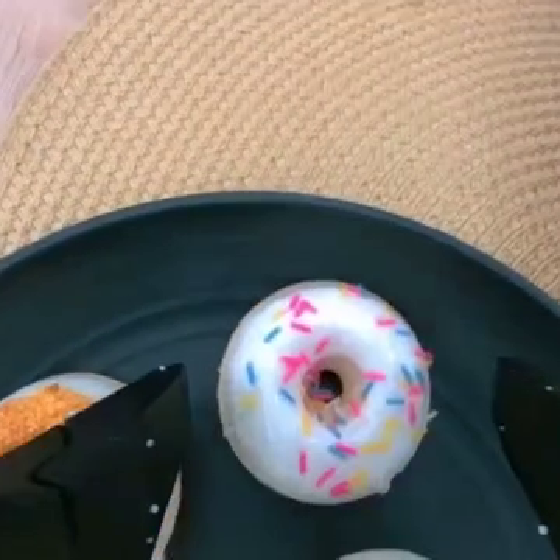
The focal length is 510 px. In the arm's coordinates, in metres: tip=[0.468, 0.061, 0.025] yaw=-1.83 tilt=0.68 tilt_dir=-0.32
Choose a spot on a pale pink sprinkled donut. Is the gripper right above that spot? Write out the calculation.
Pale pink sprinkled donut: pixel (324, 388)
Spot straight below the gripper: (334, 375)
Error right in the picture: about -0.001 m
Error up in the picture: about -0.002 m
Picture right, in the arm's axes = (cos(yaw), sin(yaw)) = (cos(-1.83), sin(-1.83)) = (-0.256, -0.967)
Picture up, in the arm's axes = (-sin(yaw), cos(yaw)) = (0.967, -0.256)
Move = error right * picture right + error up * picture up = -0.001 * (-0.256, -0.967) + (-0.002) * (0.967, -0.256) = (-0.002, 0.001) m
Target = tip + move = (0.468, 0.061) + (-0.002, 0.001) = (0.466, 0.062) m
Length of the move = sqrt((-0.002)^2 + 0.001^2) = 0.002 m
Lined up (within 0.02 m)? 0.002 < 0.02, so yes
